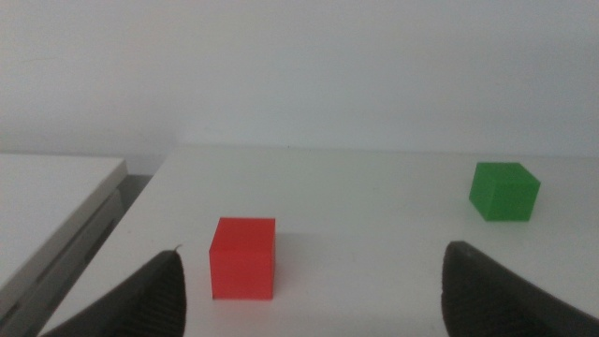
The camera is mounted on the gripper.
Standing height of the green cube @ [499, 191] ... 4.5 centimeters
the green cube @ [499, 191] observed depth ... 46.4 centimeters
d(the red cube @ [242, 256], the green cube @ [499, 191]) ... 29.5 centimeters
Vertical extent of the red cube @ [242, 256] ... 5.4 centimeters
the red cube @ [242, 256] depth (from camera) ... 33.6 centimeters
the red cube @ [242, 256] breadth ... 5.1 centimeters
